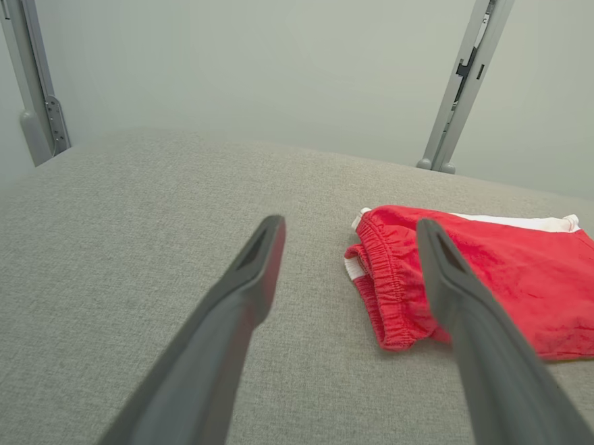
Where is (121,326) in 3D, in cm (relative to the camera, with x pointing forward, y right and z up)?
(23.7, -11.7, -7.0)

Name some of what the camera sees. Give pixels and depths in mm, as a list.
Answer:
- garment (516, 281): 275 mm

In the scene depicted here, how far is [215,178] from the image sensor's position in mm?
392

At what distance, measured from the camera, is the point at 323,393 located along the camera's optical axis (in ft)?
0.69

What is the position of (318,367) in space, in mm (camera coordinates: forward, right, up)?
(224, 15, -97)

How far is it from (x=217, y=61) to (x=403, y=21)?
1.438 feet

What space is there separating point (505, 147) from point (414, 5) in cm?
43.0

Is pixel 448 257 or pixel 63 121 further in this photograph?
pixel 63 121

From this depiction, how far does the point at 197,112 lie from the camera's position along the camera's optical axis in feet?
2.84

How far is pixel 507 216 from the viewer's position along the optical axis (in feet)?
1.28

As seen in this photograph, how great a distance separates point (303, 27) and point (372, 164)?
1.434 ft

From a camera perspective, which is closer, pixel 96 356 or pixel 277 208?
pixel 96 356

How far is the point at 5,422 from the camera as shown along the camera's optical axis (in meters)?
0.19

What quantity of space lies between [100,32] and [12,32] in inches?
6.50

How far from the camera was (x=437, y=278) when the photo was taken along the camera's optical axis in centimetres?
8.1

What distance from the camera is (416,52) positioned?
2.350ft

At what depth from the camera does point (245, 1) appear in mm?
711

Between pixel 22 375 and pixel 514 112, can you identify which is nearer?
pixel 22 375
